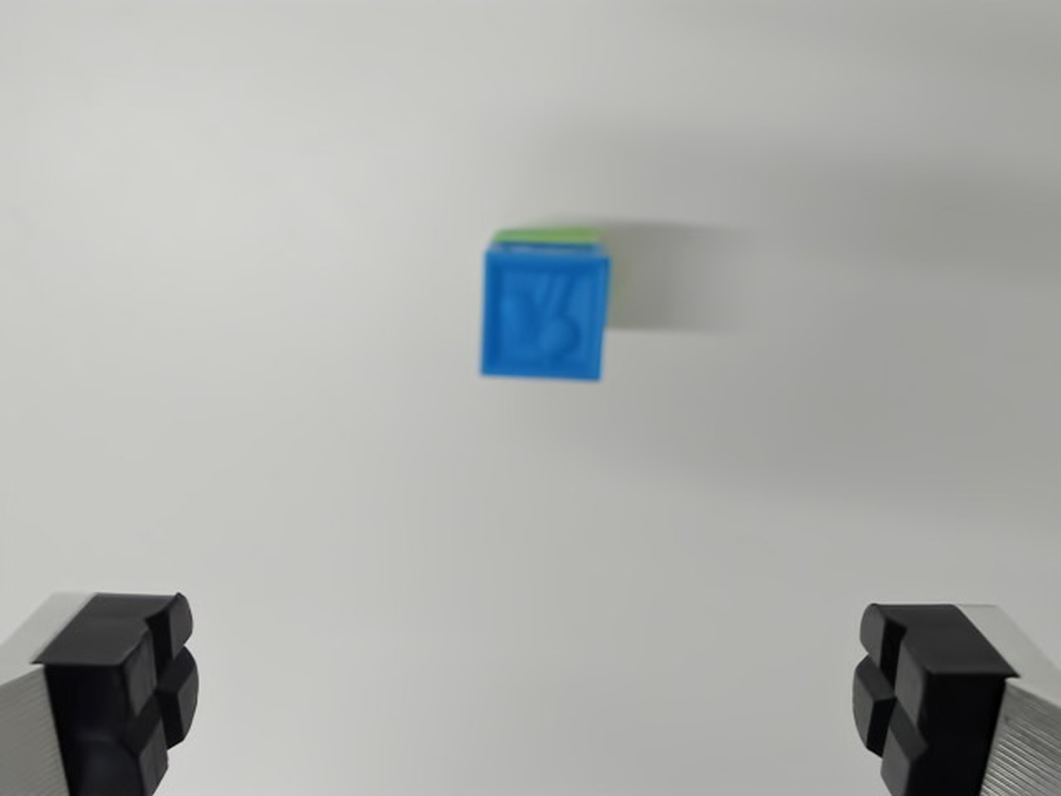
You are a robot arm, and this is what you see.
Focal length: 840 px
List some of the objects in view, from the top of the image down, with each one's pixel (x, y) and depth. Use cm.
green block: [564, 236], 44.6 cm
blue block: [546, 304], 36.1 cm

